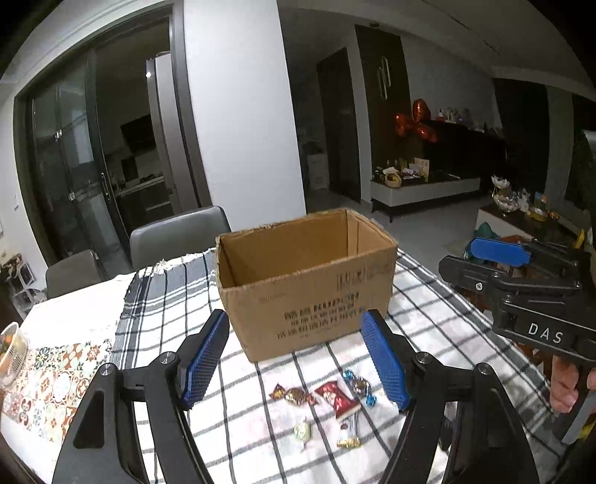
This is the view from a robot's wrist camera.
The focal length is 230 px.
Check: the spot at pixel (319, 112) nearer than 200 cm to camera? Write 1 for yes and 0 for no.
0
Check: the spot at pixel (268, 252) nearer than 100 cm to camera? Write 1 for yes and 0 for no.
1
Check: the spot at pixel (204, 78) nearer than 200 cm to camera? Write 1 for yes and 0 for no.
1
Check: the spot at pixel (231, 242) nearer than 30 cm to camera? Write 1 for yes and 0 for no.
0
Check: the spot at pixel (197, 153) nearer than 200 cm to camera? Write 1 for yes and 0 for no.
1
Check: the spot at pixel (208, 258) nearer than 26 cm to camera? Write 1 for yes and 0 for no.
0
